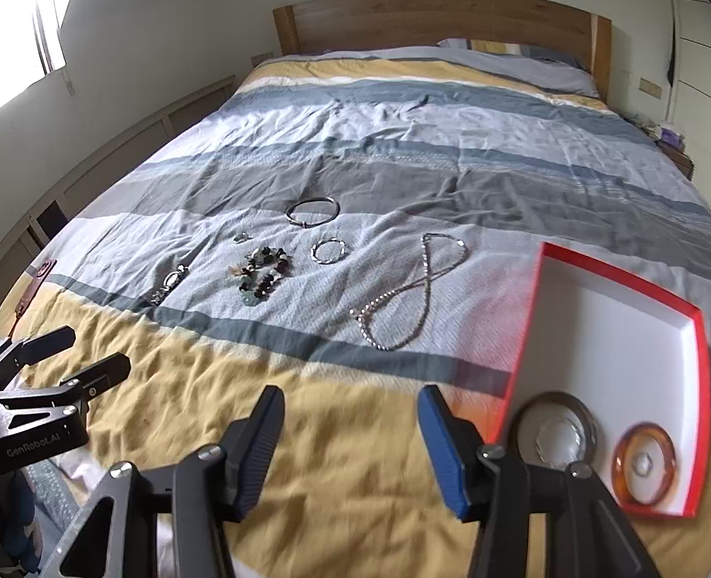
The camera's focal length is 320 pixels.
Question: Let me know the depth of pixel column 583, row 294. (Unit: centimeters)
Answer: approximately 25.2 centimeters

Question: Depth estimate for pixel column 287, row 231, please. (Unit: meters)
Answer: approximately 0.388 meters

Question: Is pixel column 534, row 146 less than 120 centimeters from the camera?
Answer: yes

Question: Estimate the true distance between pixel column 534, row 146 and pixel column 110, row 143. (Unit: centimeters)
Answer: approximately 169.8 centimeters

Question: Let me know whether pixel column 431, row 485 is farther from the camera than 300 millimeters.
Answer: no

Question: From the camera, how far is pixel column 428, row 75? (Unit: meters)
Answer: approximately 1.008 meters

